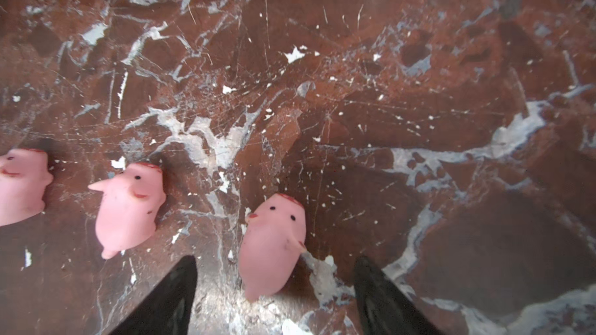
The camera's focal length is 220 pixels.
For a loop over y counting up from 0 in top-left-origin pixel coordinates, which is reached first, the pink pig at (272,246) or the endmost pig at (16,176)? The endmost pig
If the endmost pig at (16,176) were nudged slightly to the left in the image, would the gap between it and the pink pig at (272,246) in the photo shrink? No
Suppose two copies of the endmost pig at (16,176) slid sideways at the same speed in opposite directions. Which way, left or right, is the one that exits the photo last going? Right
